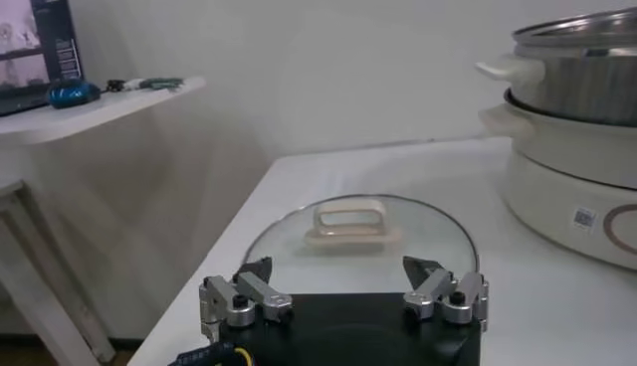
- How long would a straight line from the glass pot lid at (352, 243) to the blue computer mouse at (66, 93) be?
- 46.7 centimeters
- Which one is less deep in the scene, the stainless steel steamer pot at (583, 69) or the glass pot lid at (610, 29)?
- the stainless steel steamer pot
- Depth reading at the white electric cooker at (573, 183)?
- 31.8 centimeters
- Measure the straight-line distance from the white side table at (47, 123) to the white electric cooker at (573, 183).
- 55.6 centimeters
